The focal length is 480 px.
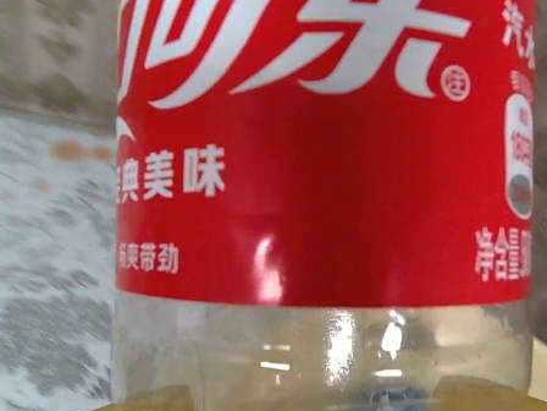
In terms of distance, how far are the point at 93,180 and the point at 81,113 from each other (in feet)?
0.420

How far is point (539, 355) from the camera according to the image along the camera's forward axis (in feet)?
0.853

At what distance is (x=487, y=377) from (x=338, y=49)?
4.7cm

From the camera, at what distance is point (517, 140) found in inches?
2.47

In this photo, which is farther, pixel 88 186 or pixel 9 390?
pixel 88 186

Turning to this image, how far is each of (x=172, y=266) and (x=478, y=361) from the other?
0.042 m

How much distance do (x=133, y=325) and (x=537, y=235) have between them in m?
0.414

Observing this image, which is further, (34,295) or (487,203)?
(34,295)

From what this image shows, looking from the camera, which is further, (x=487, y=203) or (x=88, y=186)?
(x=88, y=186)

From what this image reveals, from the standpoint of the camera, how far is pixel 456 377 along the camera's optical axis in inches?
2.30

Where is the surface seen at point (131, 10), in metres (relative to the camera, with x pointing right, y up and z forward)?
(-0.020, 0.027, 0.069)

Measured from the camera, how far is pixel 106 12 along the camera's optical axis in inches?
22.94

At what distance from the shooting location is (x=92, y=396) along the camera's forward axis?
0.449 metres

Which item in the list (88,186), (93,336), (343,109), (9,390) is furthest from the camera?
(88,186)

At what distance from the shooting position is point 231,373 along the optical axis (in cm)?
5.7

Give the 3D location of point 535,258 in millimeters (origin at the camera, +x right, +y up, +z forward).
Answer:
(227, -46, 396)

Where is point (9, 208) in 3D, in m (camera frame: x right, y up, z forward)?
(-0.296, -0.004, 0.552)

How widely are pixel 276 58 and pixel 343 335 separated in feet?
0.109

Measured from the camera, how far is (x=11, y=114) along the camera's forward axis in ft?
2.123

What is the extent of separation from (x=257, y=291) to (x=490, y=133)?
3.6 centimetres

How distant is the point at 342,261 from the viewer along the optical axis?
0.055m

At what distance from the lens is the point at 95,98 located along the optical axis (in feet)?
2.199

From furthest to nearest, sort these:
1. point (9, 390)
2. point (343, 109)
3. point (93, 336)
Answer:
point (93, 336) > point (9, 390) > point (343, 109)
